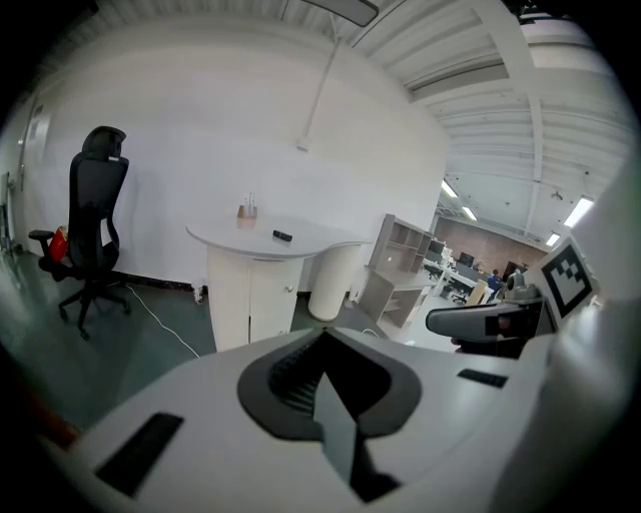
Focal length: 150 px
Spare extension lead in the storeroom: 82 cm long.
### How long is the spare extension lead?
82 cm

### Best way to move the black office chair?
Hold the backrest and roll it, avoiding the white cable

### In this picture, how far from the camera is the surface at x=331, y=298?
1177 millimeters

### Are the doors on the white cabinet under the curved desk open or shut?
Shut

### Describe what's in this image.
A fisheye view of an open office with a curved white desk against a white wall, a black office chair on the left, low shelving, and more workstations in the background on the right.

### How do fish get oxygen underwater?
Most fish use their gills to take dissolved oxygen from the water.

